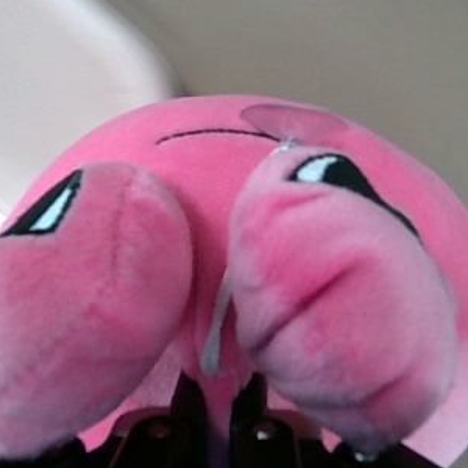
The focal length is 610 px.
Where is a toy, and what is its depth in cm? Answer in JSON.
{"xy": [216, 239], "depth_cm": 14.3}
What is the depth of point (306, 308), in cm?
11.4
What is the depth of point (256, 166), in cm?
14.1
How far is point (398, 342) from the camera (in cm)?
11.0
